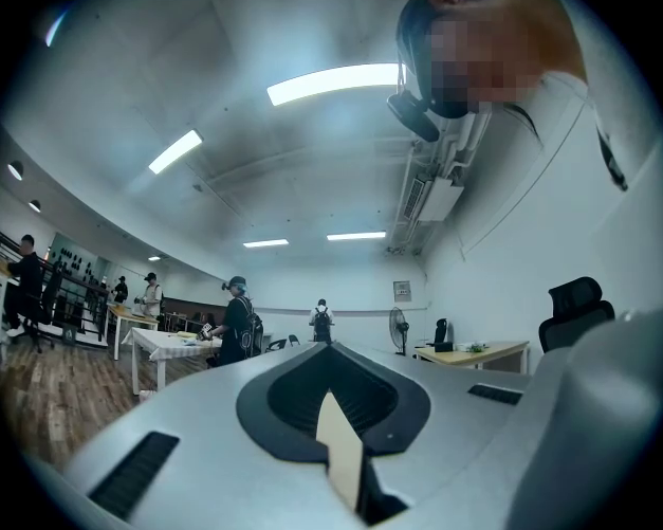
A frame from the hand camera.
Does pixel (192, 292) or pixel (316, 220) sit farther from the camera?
Pixel (192, 292), it's more distant.
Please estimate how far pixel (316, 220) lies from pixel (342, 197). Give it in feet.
Straight line: 3.2 ft.
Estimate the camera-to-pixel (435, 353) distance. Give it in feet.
Approximately 4.7 ft.
